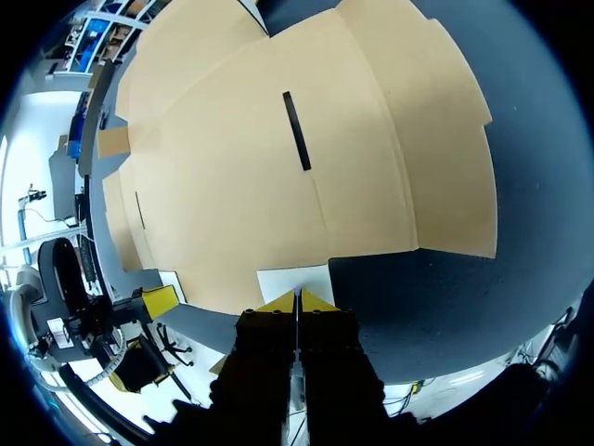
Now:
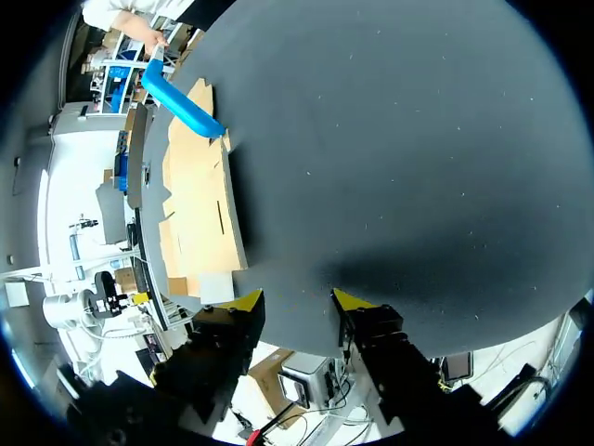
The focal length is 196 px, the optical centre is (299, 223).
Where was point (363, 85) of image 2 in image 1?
out of view
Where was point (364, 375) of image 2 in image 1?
on the gripper
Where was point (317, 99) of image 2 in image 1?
out of view
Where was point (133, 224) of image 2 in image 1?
[81, 194]
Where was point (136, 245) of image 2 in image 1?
[83, 221]
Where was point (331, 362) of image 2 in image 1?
hidden
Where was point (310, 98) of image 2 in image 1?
out of view
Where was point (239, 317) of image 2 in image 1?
on the gripper
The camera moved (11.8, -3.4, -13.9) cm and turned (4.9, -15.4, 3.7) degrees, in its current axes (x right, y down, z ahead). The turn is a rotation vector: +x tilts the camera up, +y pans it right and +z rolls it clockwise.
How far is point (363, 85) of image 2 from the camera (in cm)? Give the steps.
Match in image 1: out of view, so can't triangulate
Depth by eye ~ 11.4 cm
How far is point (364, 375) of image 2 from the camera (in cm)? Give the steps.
Match in image 1: it moves with the camera, so can't triangulate
Depth by eye ~ 5.1 cm
